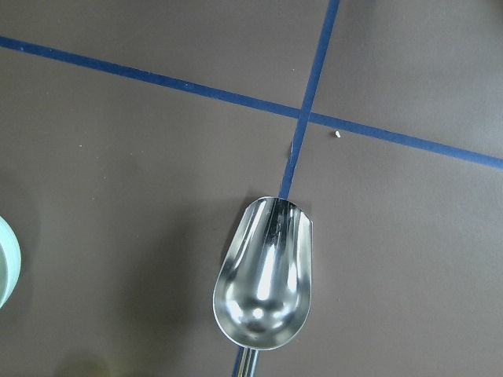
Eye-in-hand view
Ignore everything else; how wide is the steel scoop at <262, 287>?
[A] 9.7 cm
[B] 19.8 cm
[C] 40.6 cm
[D] 83.0 cm
A
Tell me the distance between the camera and the steel scoop at <262, 287>.
[A] 23.6 cm
[B] 36.8 cm
[C] 57.4 cm
B
how long the steel scoop at <262, 287> in real life
[A] 15.3 cm
[B] 32.6 cm
A
